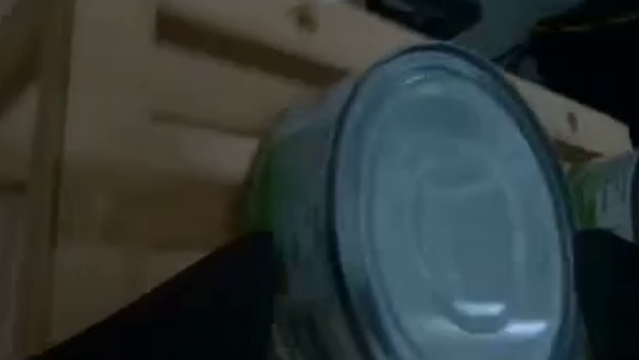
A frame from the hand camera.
**From the camera, how far is the silver-lidded tin at (x=424, y=262)?**
112 millimeters

**From the camera, how far is the spot at (x=516, y=156)?**
137 millimeters

**From the camera, how far is the spot at (x=589, y=189)?**
203 millimeters

**From the camera, how far is the spot at (x=387, y=135)?**
113 millimeters

**From the camera, how far is the spot at (x=97, y=270)?**
113 millimeters

**From the camera, how far is the spot at (x=116, y=280)?**
114 millimeters

**distance from camera to the spot at (x=460, y=334)?**
112 millimeters

